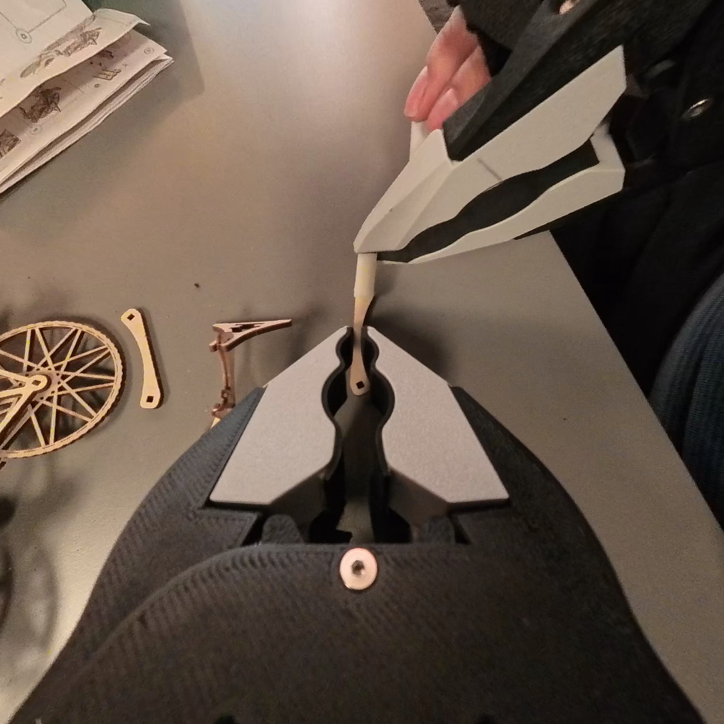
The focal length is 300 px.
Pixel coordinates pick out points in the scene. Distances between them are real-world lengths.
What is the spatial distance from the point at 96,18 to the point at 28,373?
256mm

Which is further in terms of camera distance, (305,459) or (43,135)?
(43,135)

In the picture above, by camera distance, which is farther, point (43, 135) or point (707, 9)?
point (43, 135)

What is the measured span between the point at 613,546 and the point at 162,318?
234 mm

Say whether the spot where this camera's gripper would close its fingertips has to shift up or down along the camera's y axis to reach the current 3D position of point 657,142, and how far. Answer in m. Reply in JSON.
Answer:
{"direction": "up", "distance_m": 0.054}

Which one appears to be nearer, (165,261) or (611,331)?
(165,261)

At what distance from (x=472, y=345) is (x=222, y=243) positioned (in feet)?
0.490

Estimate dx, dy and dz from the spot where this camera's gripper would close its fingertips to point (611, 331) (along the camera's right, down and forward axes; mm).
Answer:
(188, -8, 76)

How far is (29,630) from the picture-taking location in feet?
0.410

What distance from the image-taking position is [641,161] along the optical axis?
0.103 m

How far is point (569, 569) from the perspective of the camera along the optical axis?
0.054 metres

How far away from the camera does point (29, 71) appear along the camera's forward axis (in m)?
0.192

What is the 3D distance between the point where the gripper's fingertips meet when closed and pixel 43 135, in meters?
0.243

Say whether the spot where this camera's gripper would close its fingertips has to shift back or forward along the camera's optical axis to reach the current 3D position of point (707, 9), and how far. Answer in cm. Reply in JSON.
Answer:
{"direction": "back", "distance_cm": 9.0}

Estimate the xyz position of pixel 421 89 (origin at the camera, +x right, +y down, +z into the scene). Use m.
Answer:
(0.021, -0.096, 0.107)

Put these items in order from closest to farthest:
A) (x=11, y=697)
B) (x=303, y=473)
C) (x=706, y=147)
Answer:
(x=303, y=473) → (x=706, y=147) → (x=11, y=697)

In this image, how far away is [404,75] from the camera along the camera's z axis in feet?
0.669

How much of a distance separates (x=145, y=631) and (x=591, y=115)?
0.478ft

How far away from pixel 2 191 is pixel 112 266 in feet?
0.336

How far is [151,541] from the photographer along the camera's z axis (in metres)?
0.057

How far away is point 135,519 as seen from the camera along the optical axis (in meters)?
0.062

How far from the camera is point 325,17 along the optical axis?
22.4 cm

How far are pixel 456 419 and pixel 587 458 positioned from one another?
0.091 meters

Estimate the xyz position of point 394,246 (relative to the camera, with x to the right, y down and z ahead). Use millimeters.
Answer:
(14, -50, 131)

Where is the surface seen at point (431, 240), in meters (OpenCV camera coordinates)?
(0.032, -0.055, 0.138)

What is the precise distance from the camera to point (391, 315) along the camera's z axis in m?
0.157

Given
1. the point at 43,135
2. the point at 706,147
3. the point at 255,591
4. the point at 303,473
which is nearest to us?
the point at 255,591
